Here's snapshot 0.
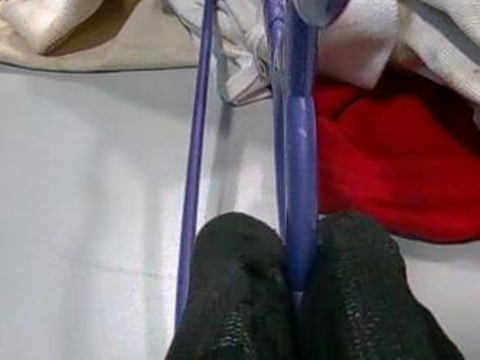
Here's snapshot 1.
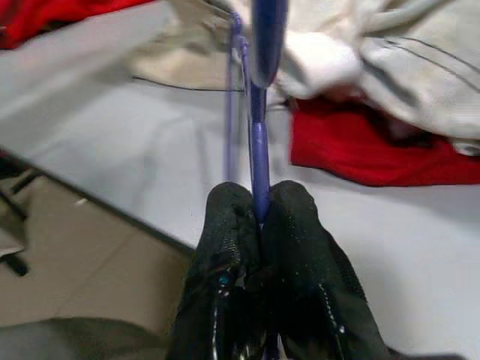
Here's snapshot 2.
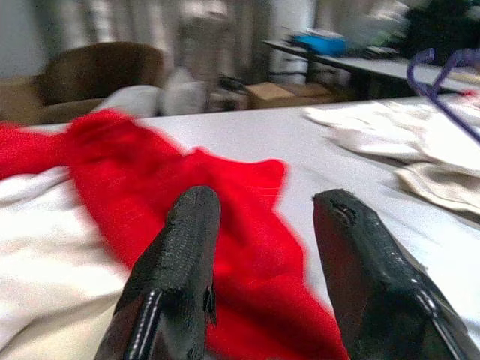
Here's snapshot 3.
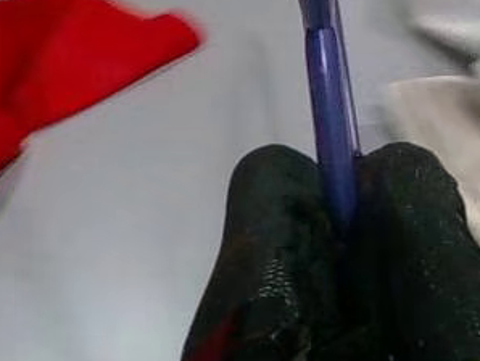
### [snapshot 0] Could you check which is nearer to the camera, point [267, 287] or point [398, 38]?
Point [267, 287], by the look of it.

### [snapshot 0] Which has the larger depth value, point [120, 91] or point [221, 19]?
Point [120, 91] is the farther one.

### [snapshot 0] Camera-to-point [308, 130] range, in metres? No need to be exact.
About 0.09 metres from the camera.

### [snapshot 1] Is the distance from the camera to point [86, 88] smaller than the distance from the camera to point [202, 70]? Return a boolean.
False

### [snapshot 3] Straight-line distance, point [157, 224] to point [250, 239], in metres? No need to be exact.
Approximately 0.18 metres.

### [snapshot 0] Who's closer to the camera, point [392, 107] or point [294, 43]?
Point [294, 43] is closest.

